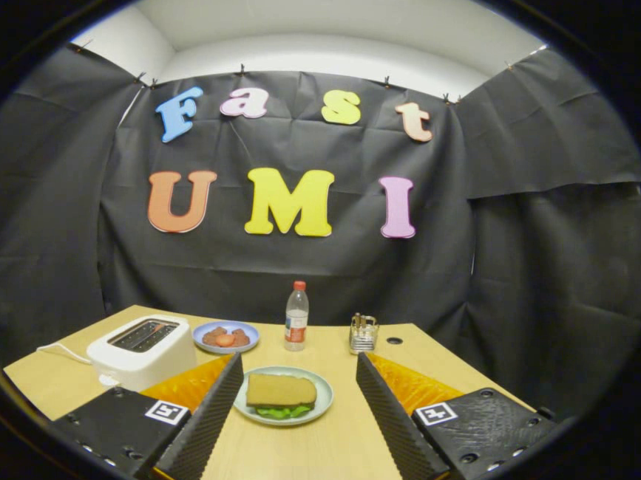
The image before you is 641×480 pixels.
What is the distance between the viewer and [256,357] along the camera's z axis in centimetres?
55.0

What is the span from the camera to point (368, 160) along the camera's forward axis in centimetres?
101.7

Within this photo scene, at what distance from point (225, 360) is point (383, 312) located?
101.6cm

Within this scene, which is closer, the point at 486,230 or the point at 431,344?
the point at 431,344

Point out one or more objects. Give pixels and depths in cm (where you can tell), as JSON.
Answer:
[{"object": "tabletop", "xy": [304, 462]}, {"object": "toaster", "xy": [141, 351], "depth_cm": 22.4}, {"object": "plate", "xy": [323, 406], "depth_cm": 33.6}, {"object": "top bread slice", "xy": [280, 389], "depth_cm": 33.7}]

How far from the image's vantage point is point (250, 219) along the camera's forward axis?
3.104ft

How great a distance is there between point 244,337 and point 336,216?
0.65m

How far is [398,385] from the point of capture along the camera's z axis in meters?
0.09

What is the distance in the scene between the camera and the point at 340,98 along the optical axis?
0.99 m

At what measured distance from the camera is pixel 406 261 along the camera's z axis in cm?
103.8

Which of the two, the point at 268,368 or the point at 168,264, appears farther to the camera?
the point at 168,264

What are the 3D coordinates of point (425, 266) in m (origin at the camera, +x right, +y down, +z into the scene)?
(0.496, 0.139, 1.041)

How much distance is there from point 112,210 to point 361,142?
1.23 meters

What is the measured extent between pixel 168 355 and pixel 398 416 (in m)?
0.34

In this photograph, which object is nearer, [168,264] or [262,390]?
[262,390]

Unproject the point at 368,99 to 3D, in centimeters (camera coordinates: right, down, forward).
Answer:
(26.2, -85.8, 102.6)

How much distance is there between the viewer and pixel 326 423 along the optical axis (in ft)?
0.97

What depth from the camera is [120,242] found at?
789 mm
